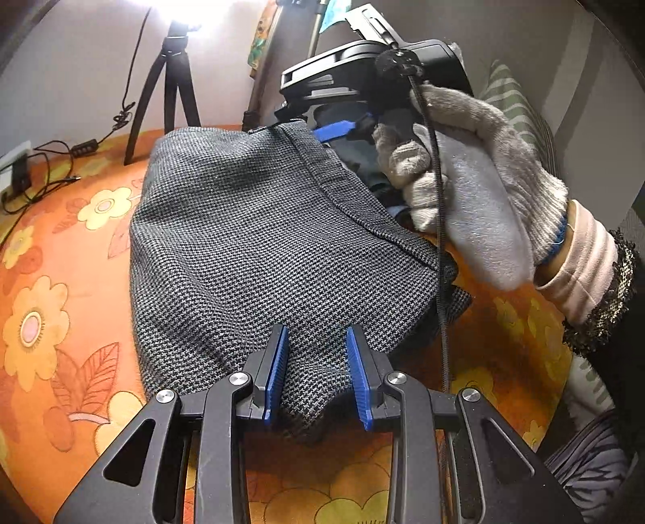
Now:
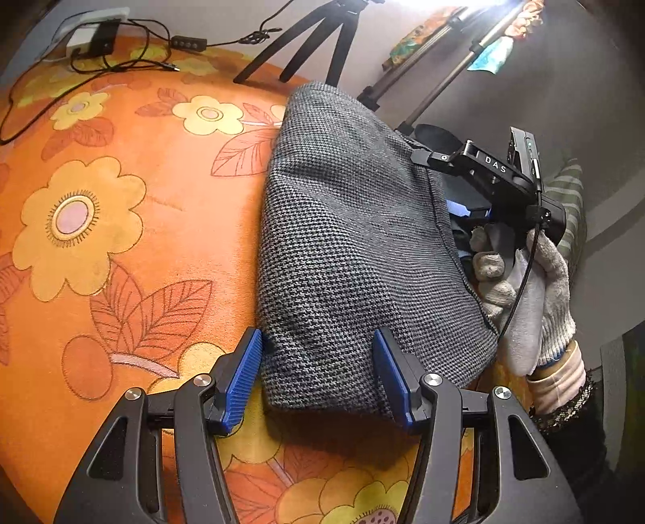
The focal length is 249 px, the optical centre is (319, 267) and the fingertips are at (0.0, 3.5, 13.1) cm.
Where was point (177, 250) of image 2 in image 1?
[93, 327]
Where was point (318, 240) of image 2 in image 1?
[159, 277]
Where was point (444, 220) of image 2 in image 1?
[329, 177]
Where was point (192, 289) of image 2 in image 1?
[106, 353]
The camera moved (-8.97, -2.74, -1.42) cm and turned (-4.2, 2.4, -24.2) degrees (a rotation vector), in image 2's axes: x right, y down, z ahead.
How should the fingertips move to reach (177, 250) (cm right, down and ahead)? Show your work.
In image 1: (93, 327)
Lens distortion: too large to triangulate
Depth by eye ≈ 12.9 cm
Right of the camera ≈ -8.3 cm
Down from the camera ≈ -1.0 cm
Offset = (right, down, depth) - fingertips = (-8.3, -1.0, 12.9) - (0.0, 3.5, 13.1) = (-8.3, -4.5, -0.2) cm
Would the fingertips close on that exact spot? no
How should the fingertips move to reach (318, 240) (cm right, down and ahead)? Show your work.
In image 1: (159, 277)
Lens distortion: too large to triangulate
Depth by eye ≈ 13.2 cm
Right of the camera = (x - centre x) × depth / focal length = (318 - 319) × 13.2 / 249 = -0.1 cm
Down from the camera = (y - centre y) × depth / focal length = (240 - 267) × 13.2 / 249 = -1.4 cm
Offset = (right, down, depth) - fingertips = (-0.1, -1.4, 13.2) - (0.0, 3.5, 13.1) = (-0.1, -4.9, 0.1) cm
Would the fingertips close on that exact spot? no
